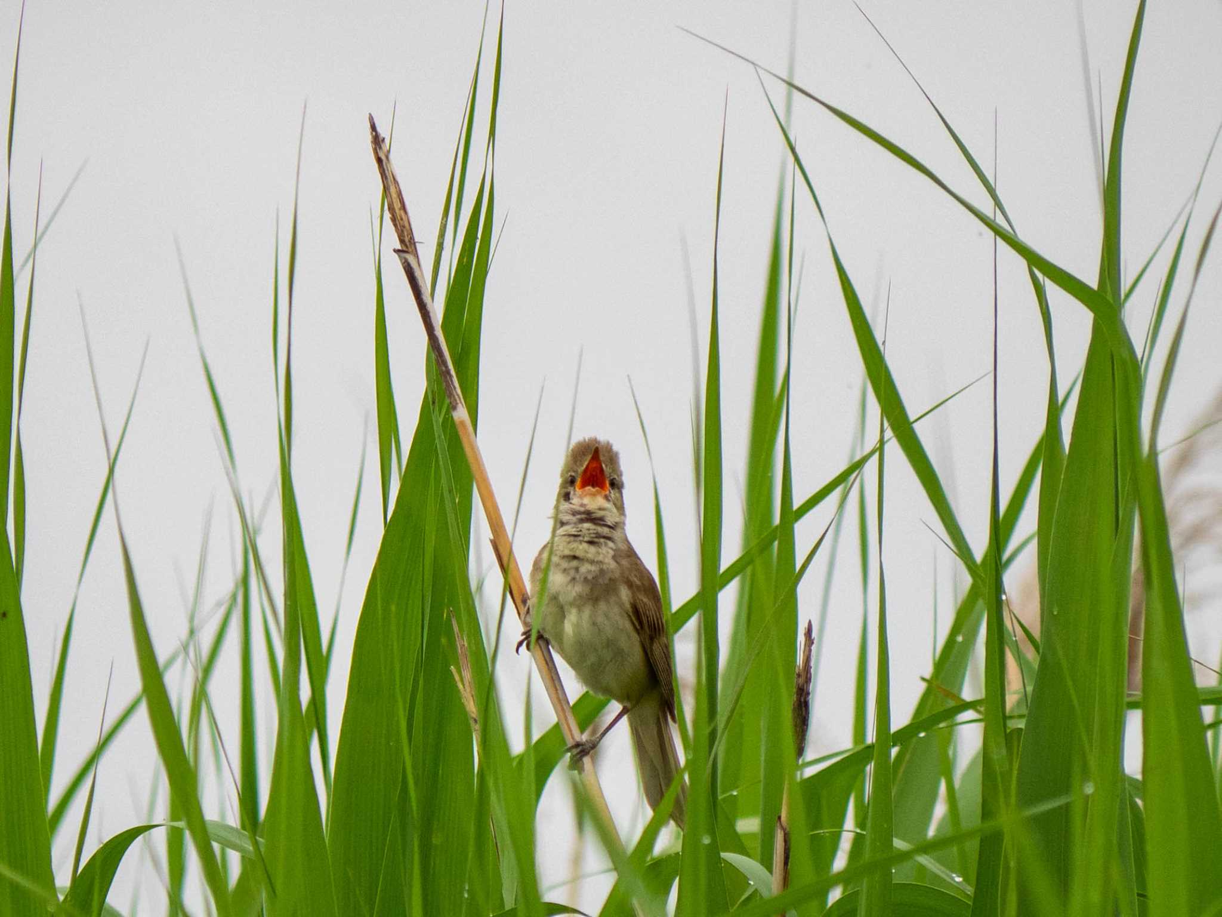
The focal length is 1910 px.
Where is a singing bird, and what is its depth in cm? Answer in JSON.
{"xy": [607, 613], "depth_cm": 59.1}
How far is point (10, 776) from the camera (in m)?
0.371
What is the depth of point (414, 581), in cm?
39.3
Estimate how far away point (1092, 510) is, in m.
0.351
